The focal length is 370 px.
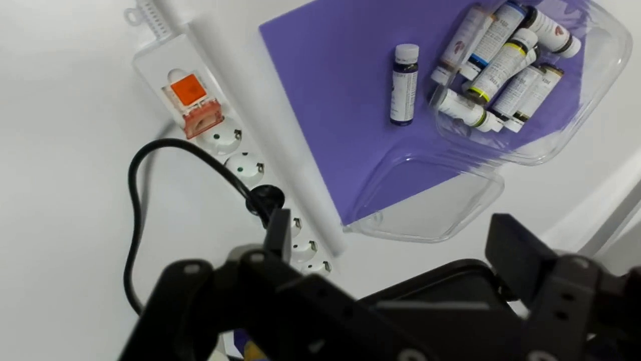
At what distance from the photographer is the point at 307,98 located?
365 millimetres

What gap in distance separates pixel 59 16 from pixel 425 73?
323mm

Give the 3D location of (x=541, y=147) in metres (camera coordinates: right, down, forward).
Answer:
(0.286, -0.046, 0.480)

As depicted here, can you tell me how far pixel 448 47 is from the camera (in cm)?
35.8

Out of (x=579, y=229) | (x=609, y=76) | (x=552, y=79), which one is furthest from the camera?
(x=579, y=229)

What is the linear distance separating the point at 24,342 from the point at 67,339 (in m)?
0.044

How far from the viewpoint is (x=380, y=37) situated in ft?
1.147

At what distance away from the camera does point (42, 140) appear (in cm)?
32.4

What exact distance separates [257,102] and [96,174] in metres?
0.168

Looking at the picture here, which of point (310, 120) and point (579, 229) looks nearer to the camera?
point (310, 120)

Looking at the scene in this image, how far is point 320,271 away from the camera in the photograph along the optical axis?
1.577 ft

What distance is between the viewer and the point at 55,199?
0.354 m

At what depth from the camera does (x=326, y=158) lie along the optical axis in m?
0.410

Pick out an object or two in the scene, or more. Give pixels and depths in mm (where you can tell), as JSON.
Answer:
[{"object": "counter", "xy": [64, 125], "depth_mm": 322}, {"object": "purple mat", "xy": [340, 96], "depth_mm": 372}, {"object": "lid", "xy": [429, 203], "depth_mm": 486}, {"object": "extension cable", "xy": [247, 164]}, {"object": "clear container", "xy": [594, 96]}]

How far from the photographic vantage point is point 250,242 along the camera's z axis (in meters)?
0.445

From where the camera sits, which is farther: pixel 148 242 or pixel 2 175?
pixel 148 242

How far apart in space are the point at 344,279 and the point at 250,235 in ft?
0.551

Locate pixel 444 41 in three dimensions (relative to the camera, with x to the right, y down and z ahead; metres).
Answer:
(0.122, -0.141, 0.367)
